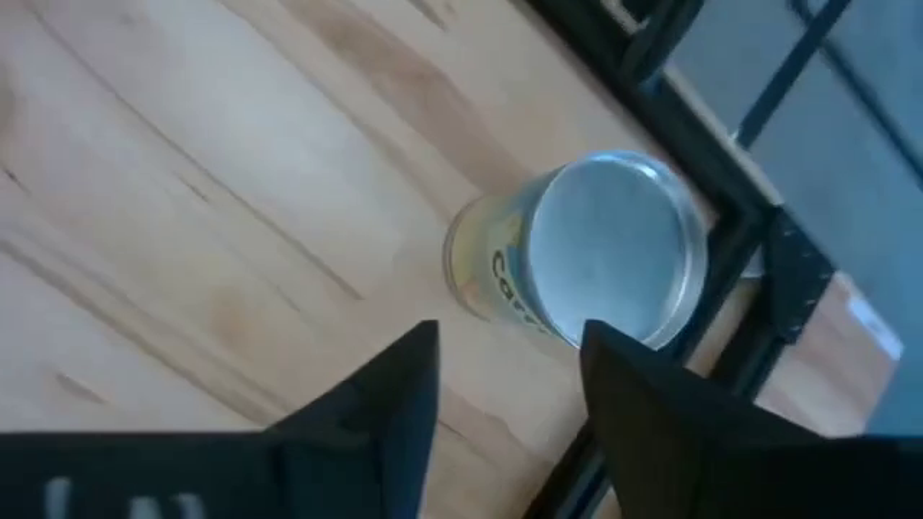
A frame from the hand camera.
Q: Cutting the print down the middle and keeping only the right piece, would you still have most of the black frame rail seen at [750, 229]?
A: yes
Q: Seen by the camera, which item is not farther right, the black frame rail seen at [750, 229] or the yellow-labelled can seen at [592, 274]?
A: the yellow-labelled can
